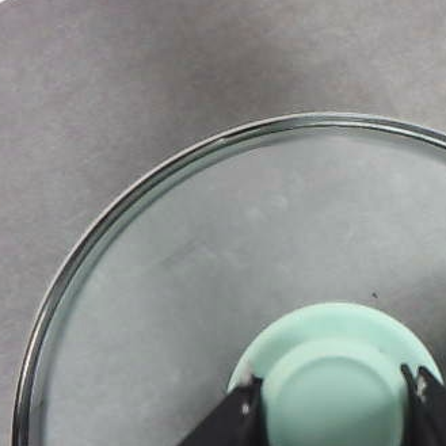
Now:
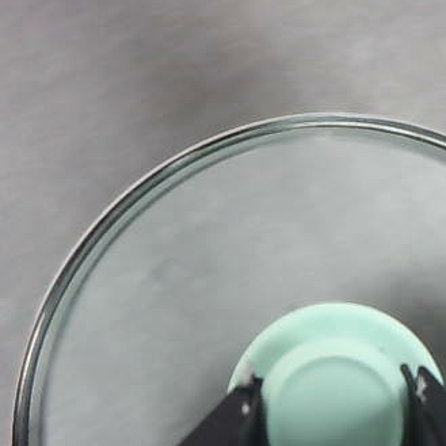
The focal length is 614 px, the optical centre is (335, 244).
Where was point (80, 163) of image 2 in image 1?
[165, 144]
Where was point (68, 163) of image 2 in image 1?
[153, 143]
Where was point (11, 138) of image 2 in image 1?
[97, 116]
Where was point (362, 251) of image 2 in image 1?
[444, 246]
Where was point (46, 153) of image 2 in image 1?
[132, 133]
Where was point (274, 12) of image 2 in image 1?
[361, 4]
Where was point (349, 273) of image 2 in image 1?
[429, 267]
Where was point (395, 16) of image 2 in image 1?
out of view
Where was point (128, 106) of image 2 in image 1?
[213, 90]
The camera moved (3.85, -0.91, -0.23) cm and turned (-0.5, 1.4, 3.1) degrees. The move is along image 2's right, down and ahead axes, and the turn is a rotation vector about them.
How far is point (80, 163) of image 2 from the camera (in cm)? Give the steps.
Same point in image 1: (165, 144)
Lens distortion: small
With the camera's turn undone = (165, 144) rotated by (0.5, -1.4, -3.1) degrees = (143, 148)
Parallax in x = 143 - 80 = 63 px
Pixels from centre = 143 - 335 = -192 px
Depth = (focal length * move right - pixels from centre * move ahead) / parallax = (614 * 3.85 - (-192) * (-0.23)) / 63 = (2363.9 - 44.16) / 63 = 2319.74 / 63 = 36.8 cm
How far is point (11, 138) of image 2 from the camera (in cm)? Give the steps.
Same point in image 1: (97, 116)
Lens distortion: small
With the camera's turn undone = (97, 116) rotated by (0.5, -1.4, -3.1) degrees = (72, 123)
Parallax in x = 72 - 11 = 61 px
Pixels from centre = 72 - 335 = -263 px
Depth = (focal length * move right - pixels from centre * move ahead) / parallax = (614 * 3.85 - (-263) * (-0.23)) / 61 = (2363.9 - 60.49) / 61 = 2303.41 / 61 = 37.8 cm
